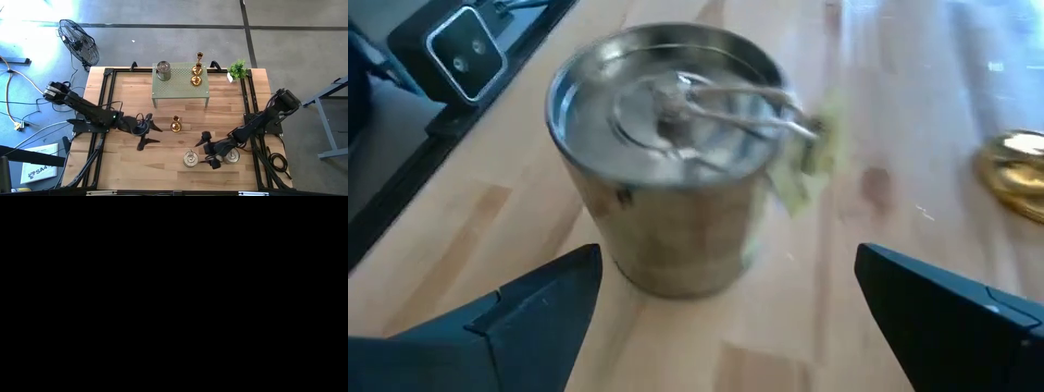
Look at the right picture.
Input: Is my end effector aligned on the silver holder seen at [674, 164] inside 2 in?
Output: Yes
